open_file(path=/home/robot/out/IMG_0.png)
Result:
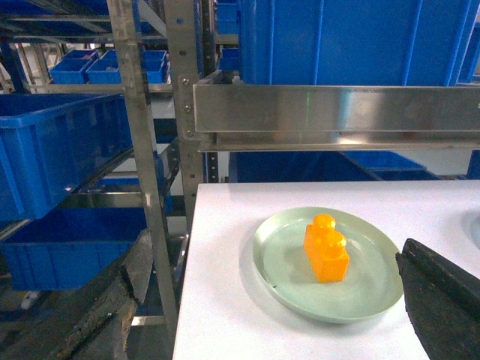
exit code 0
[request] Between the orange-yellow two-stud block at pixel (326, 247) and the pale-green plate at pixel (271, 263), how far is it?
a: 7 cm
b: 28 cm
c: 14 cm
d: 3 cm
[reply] a
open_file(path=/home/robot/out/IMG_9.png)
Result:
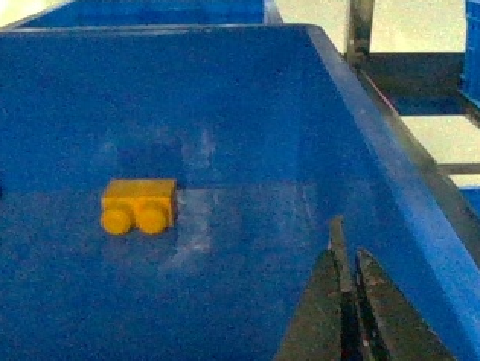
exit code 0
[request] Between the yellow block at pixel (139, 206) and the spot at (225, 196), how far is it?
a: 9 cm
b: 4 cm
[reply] a
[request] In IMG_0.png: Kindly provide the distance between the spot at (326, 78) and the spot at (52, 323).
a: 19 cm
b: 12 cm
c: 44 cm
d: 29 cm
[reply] c
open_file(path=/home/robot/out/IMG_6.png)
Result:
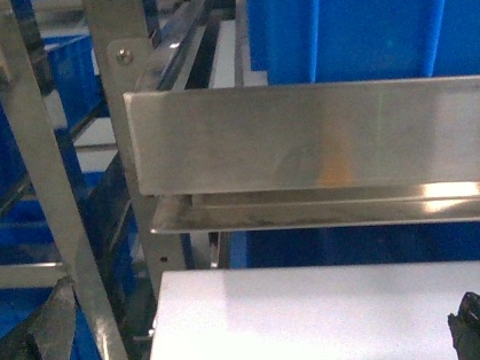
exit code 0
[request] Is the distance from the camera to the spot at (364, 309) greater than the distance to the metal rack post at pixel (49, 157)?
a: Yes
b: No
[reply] b
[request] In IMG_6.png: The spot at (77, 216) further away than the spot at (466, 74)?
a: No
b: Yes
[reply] b
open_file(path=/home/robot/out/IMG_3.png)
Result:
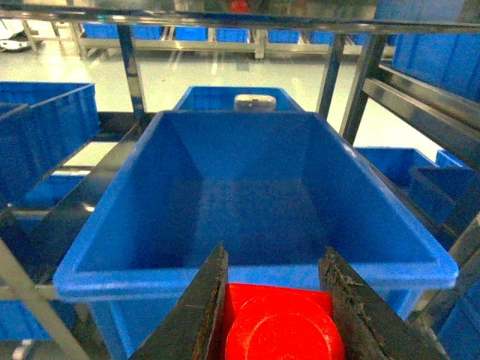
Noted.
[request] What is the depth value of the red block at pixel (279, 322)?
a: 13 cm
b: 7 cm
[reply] b
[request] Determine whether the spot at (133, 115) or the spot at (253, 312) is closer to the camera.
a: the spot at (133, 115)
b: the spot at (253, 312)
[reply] b
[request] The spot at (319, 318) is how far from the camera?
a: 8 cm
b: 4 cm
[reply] a
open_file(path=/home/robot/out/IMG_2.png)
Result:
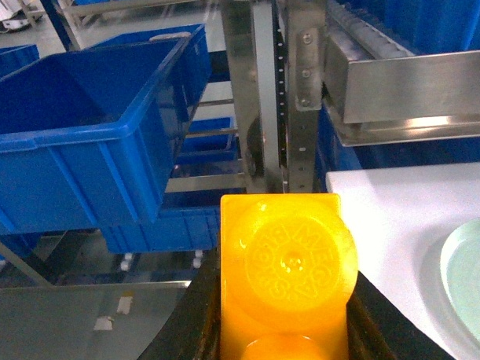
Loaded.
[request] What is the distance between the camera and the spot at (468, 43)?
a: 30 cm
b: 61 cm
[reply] a
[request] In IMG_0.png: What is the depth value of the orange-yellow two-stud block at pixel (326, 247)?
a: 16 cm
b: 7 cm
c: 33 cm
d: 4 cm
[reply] c
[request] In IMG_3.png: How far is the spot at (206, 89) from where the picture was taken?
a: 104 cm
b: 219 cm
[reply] a
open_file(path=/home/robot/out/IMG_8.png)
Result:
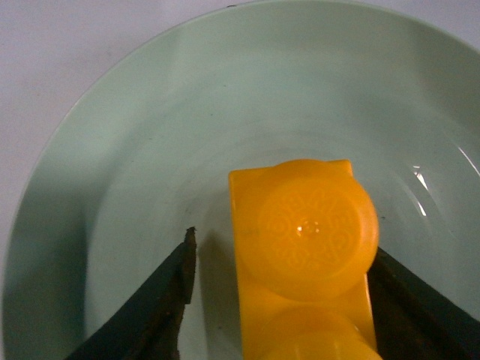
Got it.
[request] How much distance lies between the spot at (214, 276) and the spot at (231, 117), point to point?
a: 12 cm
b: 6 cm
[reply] b
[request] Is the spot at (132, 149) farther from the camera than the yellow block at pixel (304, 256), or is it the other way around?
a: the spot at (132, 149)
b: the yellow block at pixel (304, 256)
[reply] a
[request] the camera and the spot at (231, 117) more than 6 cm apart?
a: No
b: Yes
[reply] b
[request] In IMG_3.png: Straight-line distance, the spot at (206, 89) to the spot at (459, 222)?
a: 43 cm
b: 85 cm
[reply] b
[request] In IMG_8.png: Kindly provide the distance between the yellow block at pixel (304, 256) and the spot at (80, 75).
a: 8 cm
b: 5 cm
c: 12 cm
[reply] c
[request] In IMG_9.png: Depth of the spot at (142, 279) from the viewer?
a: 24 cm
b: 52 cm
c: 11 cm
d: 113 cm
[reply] b
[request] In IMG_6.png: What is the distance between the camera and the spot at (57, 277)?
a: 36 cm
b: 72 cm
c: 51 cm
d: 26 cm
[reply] c
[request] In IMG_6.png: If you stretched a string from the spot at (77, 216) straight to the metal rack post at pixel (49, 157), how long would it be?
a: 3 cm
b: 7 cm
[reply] b
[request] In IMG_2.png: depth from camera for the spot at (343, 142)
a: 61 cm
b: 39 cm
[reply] b
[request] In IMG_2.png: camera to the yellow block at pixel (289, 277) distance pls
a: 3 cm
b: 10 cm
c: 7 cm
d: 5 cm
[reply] c
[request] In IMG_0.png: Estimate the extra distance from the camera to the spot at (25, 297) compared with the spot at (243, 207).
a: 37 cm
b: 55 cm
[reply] b
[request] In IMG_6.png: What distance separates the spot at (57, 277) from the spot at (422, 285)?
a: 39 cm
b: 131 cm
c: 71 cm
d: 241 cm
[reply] a
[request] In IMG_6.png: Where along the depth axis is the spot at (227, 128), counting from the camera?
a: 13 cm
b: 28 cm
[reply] b
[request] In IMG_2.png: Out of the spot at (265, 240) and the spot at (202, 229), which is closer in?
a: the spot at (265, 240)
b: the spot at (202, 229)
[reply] a
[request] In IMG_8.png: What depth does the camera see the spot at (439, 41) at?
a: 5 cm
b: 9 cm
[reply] b
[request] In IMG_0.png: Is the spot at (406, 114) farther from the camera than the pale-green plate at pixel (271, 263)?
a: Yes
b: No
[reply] a
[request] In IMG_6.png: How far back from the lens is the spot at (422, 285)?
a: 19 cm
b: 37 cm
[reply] b
